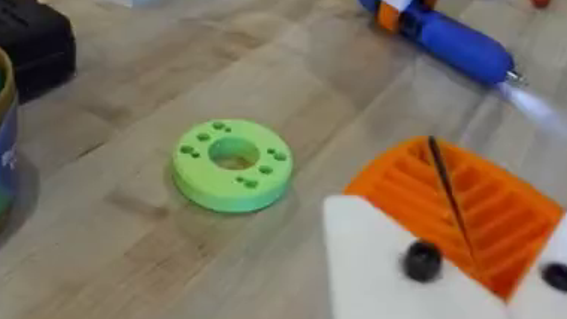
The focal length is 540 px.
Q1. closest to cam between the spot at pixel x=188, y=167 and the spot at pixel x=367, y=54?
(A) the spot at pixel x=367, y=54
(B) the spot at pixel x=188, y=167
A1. B

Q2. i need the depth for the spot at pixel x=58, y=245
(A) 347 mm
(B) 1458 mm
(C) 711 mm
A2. A

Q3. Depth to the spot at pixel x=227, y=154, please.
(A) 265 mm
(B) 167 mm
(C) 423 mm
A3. C

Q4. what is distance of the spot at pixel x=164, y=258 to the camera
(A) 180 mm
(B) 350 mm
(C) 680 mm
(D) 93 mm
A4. B

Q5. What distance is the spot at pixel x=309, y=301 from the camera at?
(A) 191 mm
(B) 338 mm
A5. B

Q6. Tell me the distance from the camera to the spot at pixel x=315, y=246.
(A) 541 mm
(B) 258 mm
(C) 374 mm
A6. C

